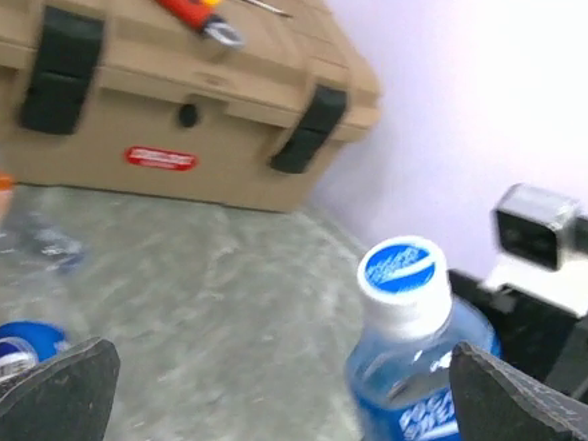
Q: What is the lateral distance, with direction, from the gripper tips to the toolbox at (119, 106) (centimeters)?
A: 16.6 cm left
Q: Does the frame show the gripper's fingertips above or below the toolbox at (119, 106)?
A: Below
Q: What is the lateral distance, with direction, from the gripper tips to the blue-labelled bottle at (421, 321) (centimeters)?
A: 4.6 cm right
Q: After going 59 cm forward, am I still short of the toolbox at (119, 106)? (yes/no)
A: No
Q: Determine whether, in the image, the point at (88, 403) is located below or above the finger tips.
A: Below
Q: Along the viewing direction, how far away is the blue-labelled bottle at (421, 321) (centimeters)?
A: 19.7 cm
